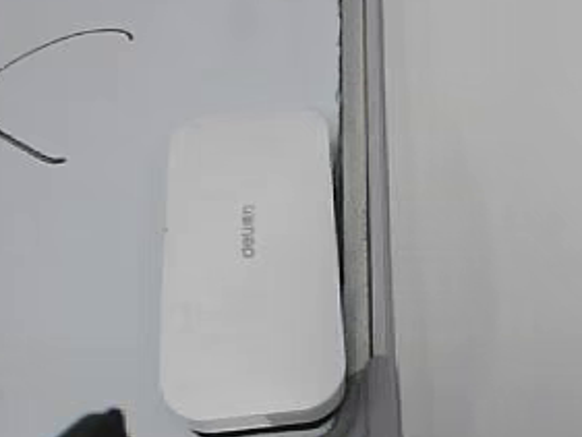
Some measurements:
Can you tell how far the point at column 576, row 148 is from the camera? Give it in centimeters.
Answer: Close to 39 cm.
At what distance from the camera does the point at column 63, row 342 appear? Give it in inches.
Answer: Depth: 14 in.
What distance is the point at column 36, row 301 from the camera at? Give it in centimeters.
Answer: About 37 cm from the camera.
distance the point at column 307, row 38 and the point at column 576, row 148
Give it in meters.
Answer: Best guess: 0.13 m.
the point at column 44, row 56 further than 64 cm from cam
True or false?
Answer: False
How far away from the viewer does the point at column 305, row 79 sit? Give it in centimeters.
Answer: Roughly 42 cm from the viewpoint.
